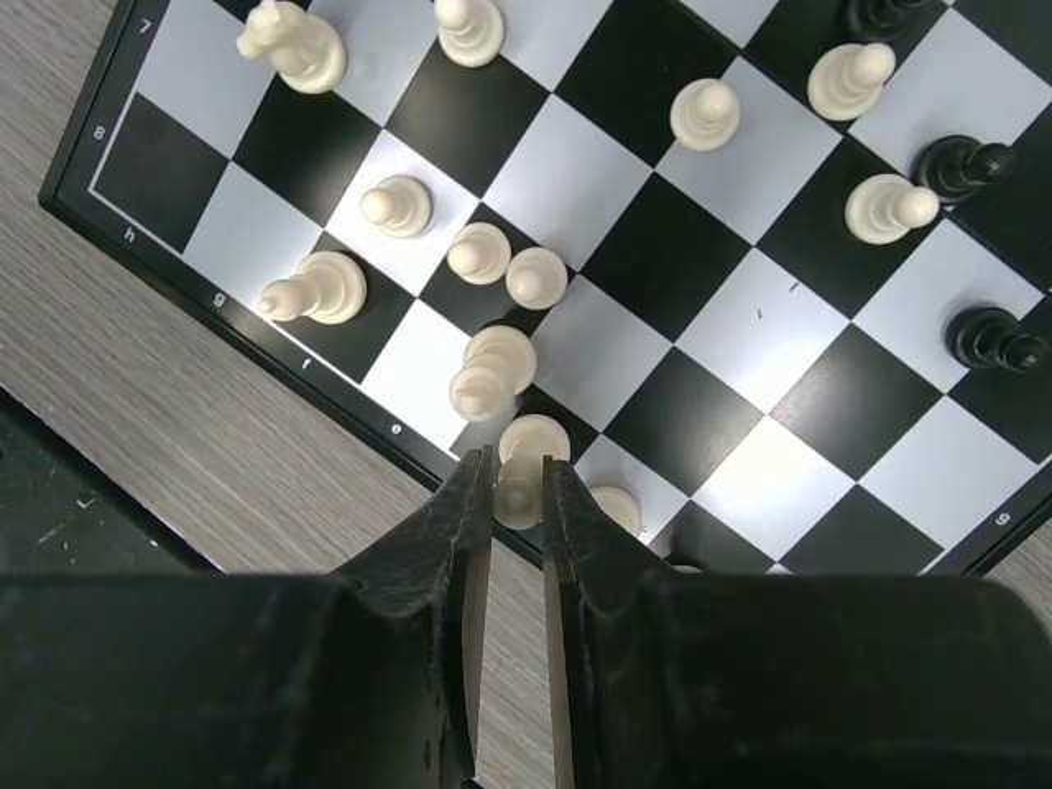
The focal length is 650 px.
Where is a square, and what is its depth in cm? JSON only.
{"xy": [567, 181], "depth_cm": 16.2}
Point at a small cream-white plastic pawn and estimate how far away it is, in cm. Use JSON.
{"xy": [707, 110], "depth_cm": 13.3}
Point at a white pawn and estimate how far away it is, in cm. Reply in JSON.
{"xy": [848, 74], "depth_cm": 13.1}
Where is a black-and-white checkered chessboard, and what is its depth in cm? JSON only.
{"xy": [747, 370], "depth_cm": 16.8}
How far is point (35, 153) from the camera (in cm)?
19.7
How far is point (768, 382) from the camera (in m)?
0.168
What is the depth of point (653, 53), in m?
0.151
